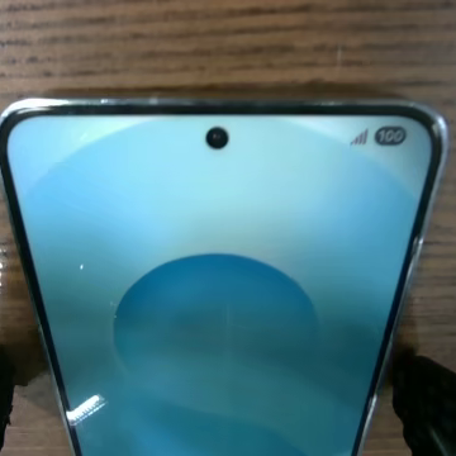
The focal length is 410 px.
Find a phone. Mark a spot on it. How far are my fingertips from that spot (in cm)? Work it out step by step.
Where the fingertips would meet: pixel (207, 374), depth: about 9.5 cm
Phone: pixel (219, 217), depth: about 7.2 cm
Forward = object depth - fingertip depth = 7.2 - 9.5 = -2.3 cm
Right of the fingertips: about 0.2 cm
Down from the fingertips: about -3.6 cm
Total distance = sqrt(forward^2 + right^2 + down^2) = sqrt((-2.3)^2 + 0.2^2 + (-3.6)^2) = 4.3 cm
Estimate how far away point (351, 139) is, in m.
0.066
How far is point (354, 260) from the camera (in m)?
0.077
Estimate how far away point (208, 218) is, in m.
0.073
